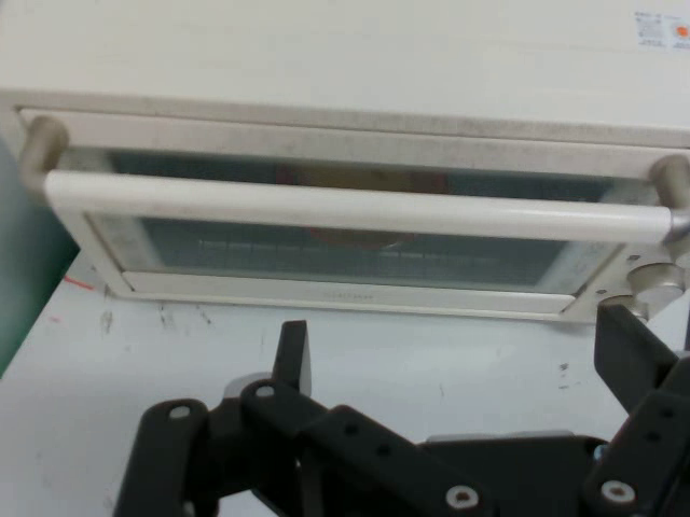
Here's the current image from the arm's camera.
Question: How much farther from the viewer is the spot at x=419, y=401 than the spot at x=386, y=194? Give it in m. Just the number.
Answer: 0.219

Question: Estimate the camera's range to the spot at x=234, y=133. Give it in m. Just the number.
Answer: 0.375

Question: does the spot at x=473, y=320 exceed 1 m in distance from the camera
Reply YES or NO.
Answer: NO

Question: Tell me the distance between the camera and the spot at x=45, y=59. Give it in m. Just the number.
Answer: 0.369

